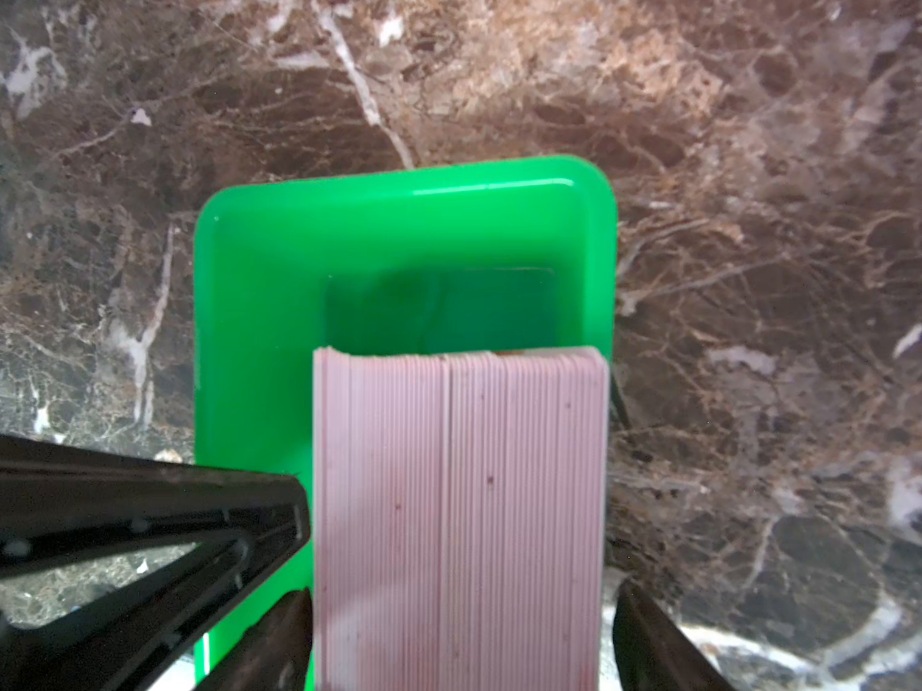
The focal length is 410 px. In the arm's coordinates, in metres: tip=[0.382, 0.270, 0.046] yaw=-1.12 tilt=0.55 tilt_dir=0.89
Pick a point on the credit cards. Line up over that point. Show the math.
Credit cards: pixel (459, 537)
Where the gripper would land: (461, 610)
Gap right in the image ~ 0.005 m
Gap up in the image ~ 0.022 m
Image right, in the arm's axes = (cos(yaw), sin(yaw)) = (cos(-1.12), sin(-1.12)) = (0.436, -0.900)
Image up, in the arm's axes = (-sin(yaw), cos(yaw)) = (0.900, 0.436)
Move = gap right * image right + gap up * image up = 0.005 * (0.436, -0.900) + 0.022 * (0.900, 0.436) = (0.022, 0.005) m
New position = tip + move = (0.382, 0.270) + (0.022, 0.005) = (0.404, 0.275) m
Distance to move = sqrt(0.022**2 + 0.005**2) = 0.023 m
Lined up to begin with (within 0.02 m)? 0.023 >= 0.02, so no
